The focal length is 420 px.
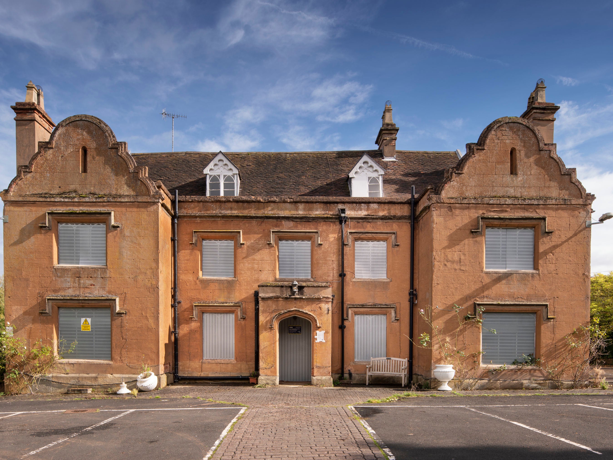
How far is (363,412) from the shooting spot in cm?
1003

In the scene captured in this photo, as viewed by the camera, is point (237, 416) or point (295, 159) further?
point (295, 159)

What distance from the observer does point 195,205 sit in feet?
51.1

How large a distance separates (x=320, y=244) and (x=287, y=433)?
8.31 metres

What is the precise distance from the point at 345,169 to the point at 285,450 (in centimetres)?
1318

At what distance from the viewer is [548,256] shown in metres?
14.0

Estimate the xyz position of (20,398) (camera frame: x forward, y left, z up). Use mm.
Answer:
(12747, 8795, -5184)

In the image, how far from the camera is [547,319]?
13797 mm

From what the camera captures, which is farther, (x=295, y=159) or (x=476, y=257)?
(x=295, y=159)

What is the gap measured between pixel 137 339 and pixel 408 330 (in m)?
9.44

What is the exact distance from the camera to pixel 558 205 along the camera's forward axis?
14.1 metres

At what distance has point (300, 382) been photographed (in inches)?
593

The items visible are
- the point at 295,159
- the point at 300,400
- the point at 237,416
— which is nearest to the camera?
the point at 237,416

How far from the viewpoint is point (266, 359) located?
14.1 metres

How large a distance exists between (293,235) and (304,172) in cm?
376

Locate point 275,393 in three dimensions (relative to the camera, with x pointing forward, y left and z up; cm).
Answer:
(1280, 97, -500)

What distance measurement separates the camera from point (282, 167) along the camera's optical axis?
1860cm

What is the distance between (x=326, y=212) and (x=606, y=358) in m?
19.0

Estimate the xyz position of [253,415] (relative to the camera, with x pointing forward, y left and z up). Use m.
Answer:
(9.68, 1.22, -4.30)

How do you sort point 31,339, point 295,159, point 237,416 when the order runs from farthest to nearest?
point 295,159 > point 31,339 > point 237,416

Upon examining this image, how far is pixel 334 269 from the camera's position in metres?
15.7

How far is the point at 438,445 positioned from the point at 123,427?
6.39 m

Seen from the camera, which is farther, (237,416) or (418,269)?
(418,269)
